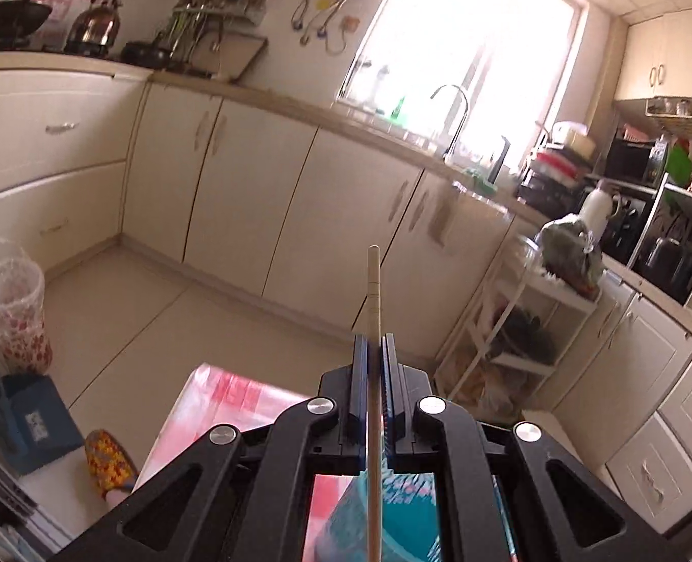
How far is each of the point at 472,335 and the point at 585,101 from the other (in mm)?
1500

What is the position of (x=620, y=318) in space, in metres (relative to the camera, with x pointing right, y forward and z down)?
(0.870, 0.712, 0.138)

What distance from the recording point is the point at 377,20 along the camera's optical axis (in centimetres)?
117.1

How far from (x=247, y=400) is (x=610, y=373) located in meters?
1.012

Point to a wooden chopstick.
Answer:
[373, 300]

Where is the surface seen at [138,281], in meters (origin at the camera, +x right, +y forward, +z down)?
(-0.823, 1.048, 0.012)

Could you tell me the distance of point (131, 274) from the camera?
105.6 centimetres

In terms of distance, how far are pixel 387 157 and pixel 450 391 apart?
32.71 inches

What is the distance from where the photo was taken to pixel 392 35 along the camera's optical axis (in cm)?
123.0

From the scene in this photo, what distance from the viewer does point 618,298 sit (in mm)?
743

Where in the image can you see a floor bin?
(14, 310)

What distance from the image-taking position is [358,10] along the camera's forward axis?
3.694 ft

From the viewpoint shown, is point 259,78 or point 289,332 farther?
point 259,78

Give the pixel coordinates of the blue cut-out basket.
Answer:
(396,534)

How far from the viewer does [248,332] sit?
109.7cm

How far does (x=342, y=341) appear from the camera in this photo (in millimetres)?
1252

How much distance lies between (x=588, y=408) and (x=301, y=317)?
109.9cm

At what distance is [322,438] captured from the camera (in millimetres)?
73

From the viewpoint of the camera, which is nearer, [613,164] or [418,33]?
[613,164]

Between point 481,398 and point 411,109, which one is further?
point 411,109

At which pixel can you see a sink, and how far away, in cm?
(475, 180), 92.3 cm
